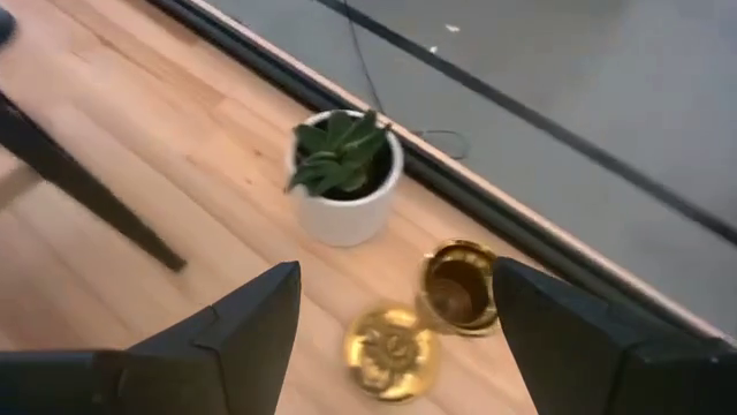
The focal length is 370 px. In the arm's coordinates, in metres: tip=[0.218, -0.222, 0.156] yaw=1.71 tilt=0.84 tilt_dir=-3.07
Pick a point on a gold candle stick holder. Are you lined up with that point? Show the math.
Gold candle stick holder: at (389, 346)
Spot straight below the gripper: (366, 348)
Error right in the picture ≈ 0.016 m
Error up in the picture ≈ 0.001 m
Picture right, in the arm's axes = (cos(yaw), sin(yaw)) = (cos(1.71), sin(1.71)) = (-0.139, 0.990)
Picture up, in the arm's axes = (-sin(yaw), cos(yaw)) = (-0.990, -0.139)
Move = error right · picture right + error up · picture up = 0.016 · (-0.139, 0.990) + 0.001 · (-0.990, -0.139) = (-0.003, 0.016) m
New position = tip + move = (0.218, -0.222) + (-0.003, 0.016) = (0.215, -0.206) m
Length of the move = √((-0.003)² + 0.016²) = 0.016 m
Lined up (within 0.02 m)? 0.016 < 0.02, so yes
